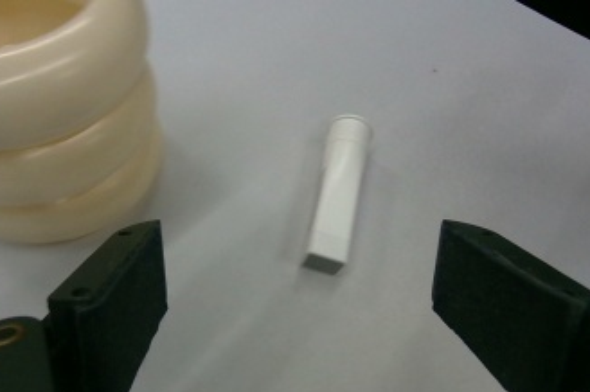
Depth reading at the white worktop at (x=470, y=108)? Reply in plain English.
The white worktop at (x=470, y=108) sits 28.7 cm from the camera.
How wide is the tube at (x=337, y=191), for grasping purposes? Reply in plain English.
The width across the tube at (x=337, y=191) works out to 2.2 cm.
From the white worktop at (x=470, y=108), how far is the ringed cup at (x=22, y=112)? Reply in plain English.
From the white worktop at (x=470, y=108) to the ringed cup at (x=22, y=112) it is 28.5 cm.
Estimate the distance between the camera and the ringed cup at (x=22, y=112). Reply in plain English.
The z-distance from the camera to the ringed cup at (x=22, y=112) is 11.7 cm.
